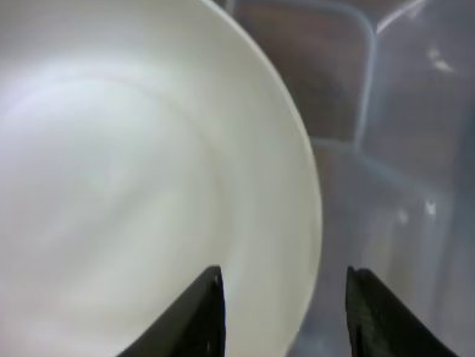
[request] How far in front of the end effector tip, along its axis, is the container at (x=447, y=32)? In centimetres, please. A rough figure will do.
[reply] 14 centimetres ahead.
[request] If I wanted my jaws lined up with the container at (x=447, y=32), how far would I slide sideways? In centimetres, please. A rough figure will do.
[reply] It's 8 centimetres to the right.
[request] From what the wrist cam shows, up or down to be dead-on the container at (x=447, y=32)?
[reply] Shift up, then it points at the container at (x=447, y=32).
